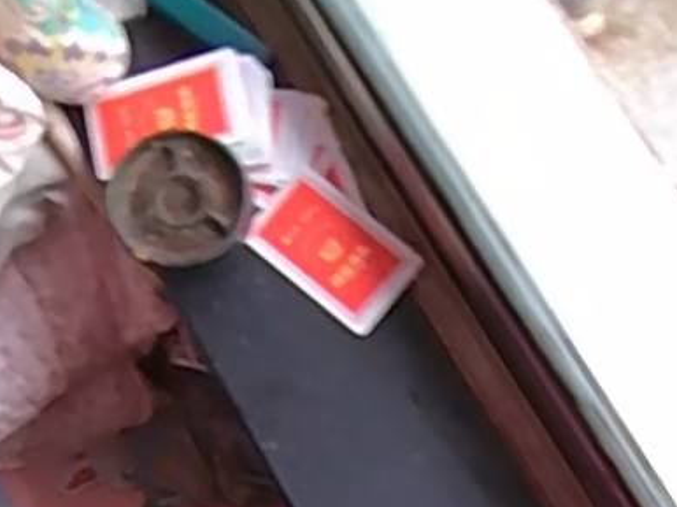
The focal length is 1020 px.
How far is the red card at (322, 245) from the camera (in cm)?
62.1
